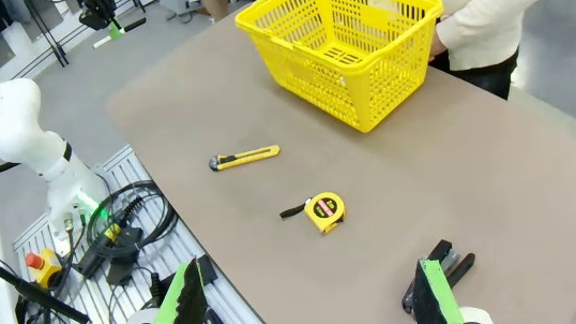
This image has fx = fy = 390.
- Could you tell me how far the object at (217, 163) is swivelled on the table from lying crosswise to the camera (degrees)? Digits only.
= 2
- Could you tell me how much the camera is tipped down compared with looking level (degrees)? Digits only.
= 48
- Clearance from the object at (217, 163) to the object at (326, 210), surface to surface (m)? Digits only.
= 0.132
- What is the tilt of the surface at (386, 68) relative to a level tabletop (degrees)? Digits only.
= 79
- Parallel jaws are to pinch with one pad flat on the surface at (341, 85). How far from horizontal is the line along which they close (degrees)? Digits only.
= 7
